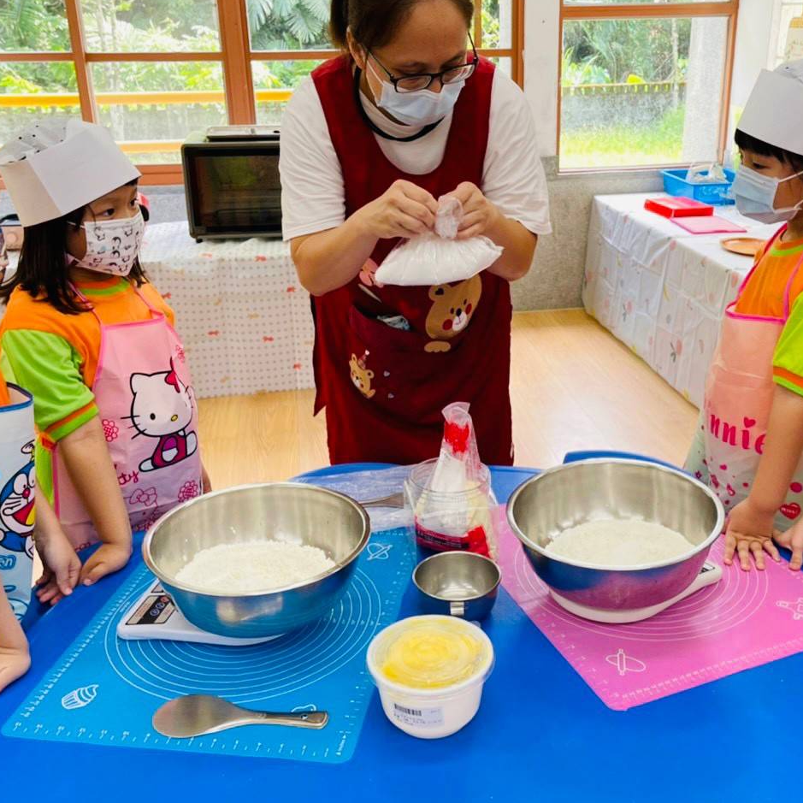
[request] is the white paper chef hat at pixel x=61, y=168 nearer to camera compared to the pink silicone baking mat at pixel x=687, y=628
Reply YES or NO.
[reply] NO
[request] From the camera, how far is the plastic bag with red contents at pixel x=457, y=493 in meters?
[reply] 1.40 metres
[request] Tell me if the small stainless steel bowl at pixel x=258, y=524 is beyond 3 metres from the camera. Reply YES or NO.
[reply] NO
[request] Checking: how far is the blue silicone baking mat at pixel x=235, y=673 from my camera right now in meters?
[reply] 1.27 metres
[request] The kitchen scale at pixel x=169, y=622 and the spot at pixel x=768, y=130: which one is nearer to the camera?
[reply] the kitchen scale at pixel x=169, y=622
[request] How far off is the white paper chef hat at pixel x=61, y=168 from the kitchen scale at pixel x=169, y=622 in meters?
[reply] 0.63 metres
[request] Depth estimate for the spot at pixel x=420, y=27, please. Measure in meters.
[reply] 1.47 metres
